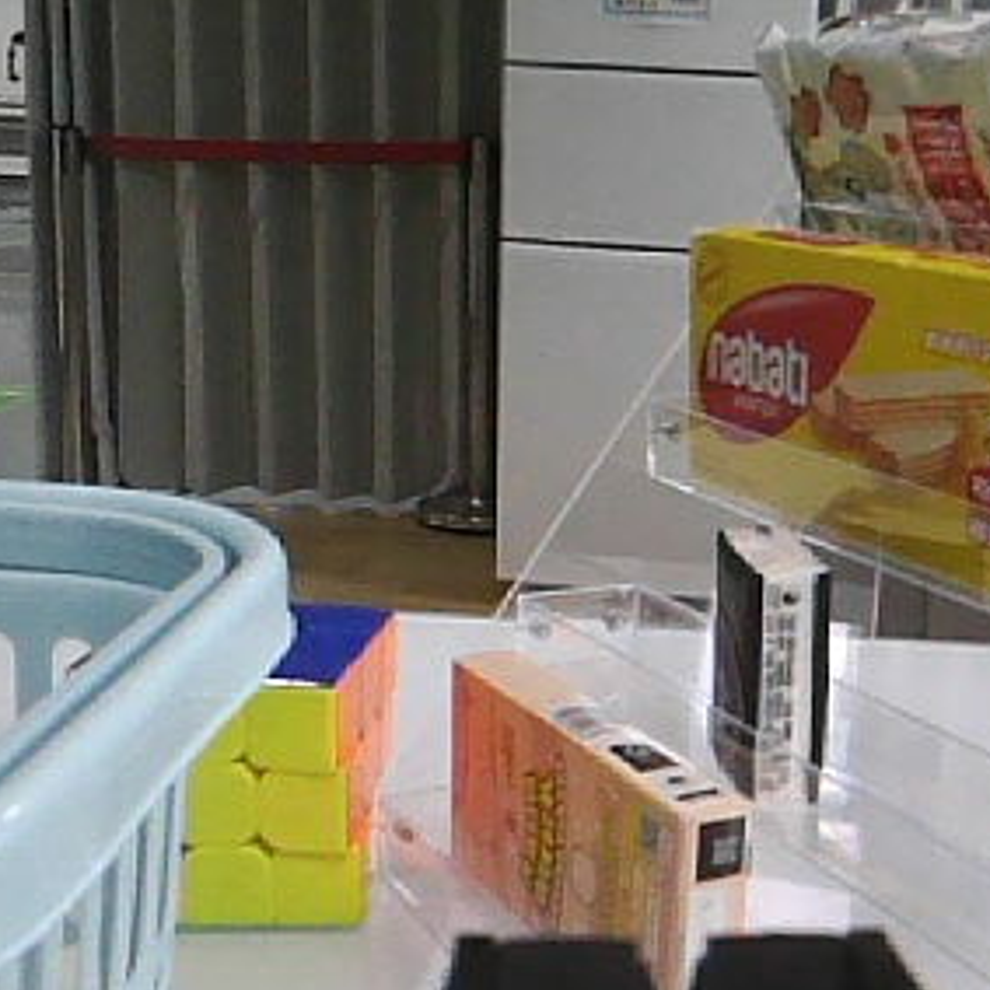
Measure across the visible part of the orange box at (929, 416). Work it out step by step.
Actual span ≈ 9.1 cm
Endpoints: (911, 559), (951, 258)
Apparent span = √((951 − 911)² + (559 − 258)²) = 304 px
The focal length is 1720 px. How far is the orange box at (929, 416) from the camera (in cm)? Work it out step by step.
Depth = focal length × actual span ÷ apparent span = 1720 × 9.1 ÷ 304 = 51.5 cm
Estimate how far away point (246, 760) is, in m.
0.564
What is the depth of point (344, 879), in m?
0.582
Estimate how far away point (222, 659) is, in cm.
31.5
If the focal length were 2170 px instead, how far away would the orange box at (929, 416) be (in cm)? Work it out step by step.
Depth = focal length × actual span ÷ apparent span = 2170 × 9.1 ÷ 304 = 65.0 cm
